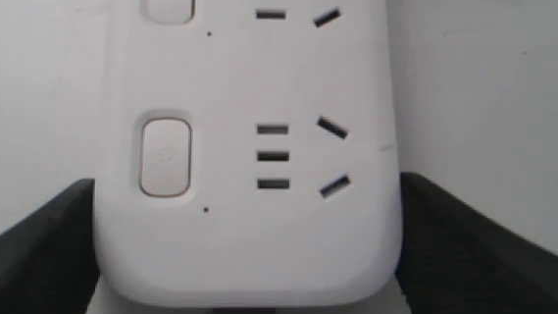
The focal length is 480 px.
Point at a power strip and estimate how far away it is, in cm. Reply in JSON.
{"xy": [247, 182], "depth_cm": 10.1}
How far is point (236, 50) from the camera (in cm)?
10.9
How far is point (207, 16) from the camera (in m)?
0.110
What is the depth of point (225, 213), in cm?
10.0
